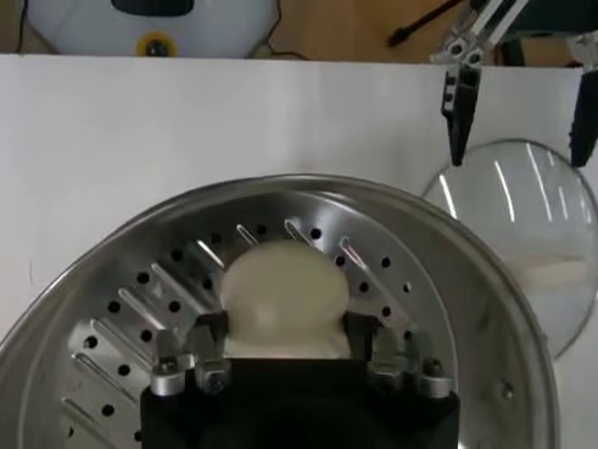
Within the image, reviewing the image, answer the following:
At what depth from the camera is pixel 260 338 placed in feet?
0.70

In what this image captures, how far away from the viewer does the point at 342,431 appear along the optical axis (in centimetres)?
12.7

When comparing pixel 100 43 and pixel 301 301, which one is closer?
pixel 301 301

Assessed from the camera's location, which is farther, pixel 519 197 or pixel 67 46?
pixel 67 46

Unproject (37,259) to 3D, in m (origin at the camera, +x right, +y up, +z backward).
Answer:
(-0.226, -0.030, -0.325)

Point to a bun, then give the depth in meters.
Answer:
(280, 295), 0.222 meters

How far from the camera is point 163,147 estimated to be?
357mm

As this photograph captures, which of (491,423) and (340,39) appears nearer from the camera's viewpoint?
(491,423)

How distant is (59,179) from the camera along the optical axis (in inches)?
12.91

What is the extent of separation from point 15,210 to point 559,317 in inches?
23.92

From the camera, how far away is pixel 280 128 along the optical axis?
1.286 feet

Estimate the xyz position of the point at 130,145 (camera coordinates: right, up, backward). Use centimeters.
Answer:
(-15.2, 7.1, -34.7)

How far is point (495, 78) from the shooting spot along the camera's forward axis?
0.47 meters

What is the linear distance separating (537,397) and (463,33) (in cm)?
22.1

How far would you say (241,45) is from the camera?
88.4 centimetres

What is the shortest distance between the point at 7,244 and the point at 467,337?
0.36m

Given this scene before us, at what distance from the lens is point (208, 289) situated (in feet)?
0.80

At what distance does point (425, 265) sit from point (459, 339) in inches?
2.36
